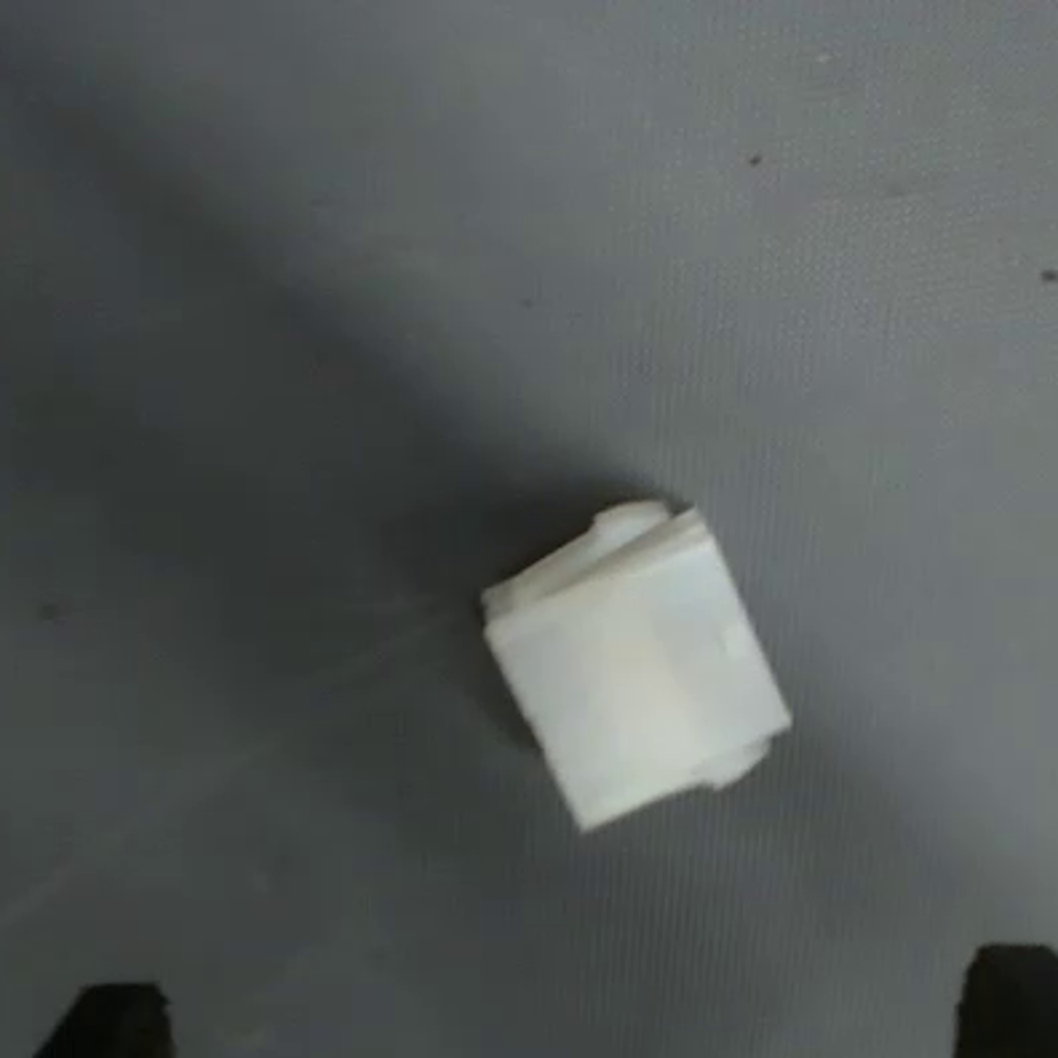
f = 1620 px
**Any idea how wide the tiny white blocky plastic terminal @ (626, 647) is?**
0.9 inches

